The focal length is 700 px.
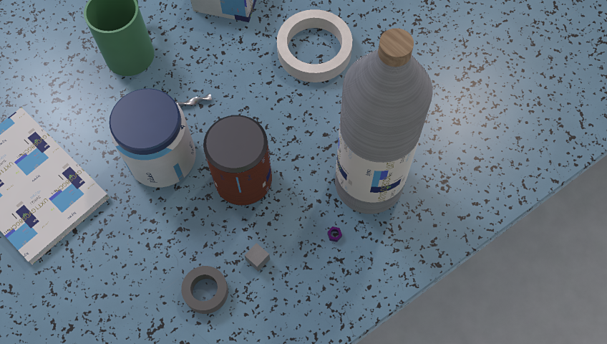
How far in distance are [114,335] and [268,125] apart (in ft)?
1.071

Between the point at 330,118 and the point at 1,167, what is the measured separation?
43.0 centimetres

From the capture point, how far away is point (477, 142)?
3.009 feet

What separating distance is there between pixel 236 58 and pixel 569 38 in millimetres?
469

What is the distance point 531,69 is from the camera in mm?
961

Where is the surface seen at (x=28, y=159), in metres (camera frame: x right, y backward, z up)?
(-0.354, -0.898, 0.016)

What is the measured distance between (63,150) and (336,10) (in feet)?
1.394

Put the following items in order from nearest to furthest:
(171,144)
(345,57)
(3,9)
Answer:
(171,144)
(345,57)
(3,9)

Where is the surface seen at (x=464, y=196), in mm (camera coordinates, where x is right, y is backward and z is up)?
(205, -886, -31)

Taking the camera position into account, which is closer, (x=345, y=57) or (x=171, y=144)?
(x=171, y=144)

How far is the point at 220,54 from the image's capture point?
38.43 inches

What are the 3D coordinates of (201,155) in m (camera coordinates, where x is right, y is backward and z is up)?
(-0.133, -0.913, 0.021)

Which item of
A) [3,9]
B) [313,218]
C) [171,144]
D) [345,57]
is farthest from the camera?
[3,9]

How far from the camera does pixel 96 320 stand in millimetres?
826

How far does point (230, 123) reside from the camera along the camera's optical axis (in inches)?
31.78

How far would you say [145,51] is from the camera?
94.1 cm

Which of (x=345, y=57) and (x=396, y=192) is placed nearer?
(x=396, y=192)

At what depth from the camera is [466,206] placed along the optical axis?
88.1 cm

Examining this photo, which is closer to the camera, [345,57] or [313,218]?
[313,218]

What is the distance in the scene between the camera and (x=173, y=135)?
0.807 metres

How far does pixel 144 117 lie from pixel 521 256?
103.3 cm

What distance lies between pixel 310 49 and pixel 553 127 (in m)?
0.346

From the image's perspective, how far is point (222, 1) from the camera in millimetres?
967
